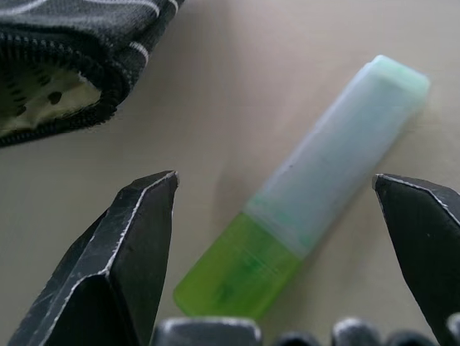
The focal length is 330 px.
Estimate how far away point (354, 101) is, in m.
0.118
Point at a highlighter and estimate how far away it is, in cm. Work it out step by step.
Pixel: (310, 229)
Edge pixels: (207, 314), (414, 71)
Apparent span = √((414 - 207)² + (314 - 71)²) = 319 px
True span ≈ 11.0 cm
Depth = focal length × true span / apparent span = 330 × 11.0 / 319 = 11.4 cm
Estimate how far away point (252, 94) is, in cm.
13.8
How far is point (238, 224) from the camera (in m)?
0.109
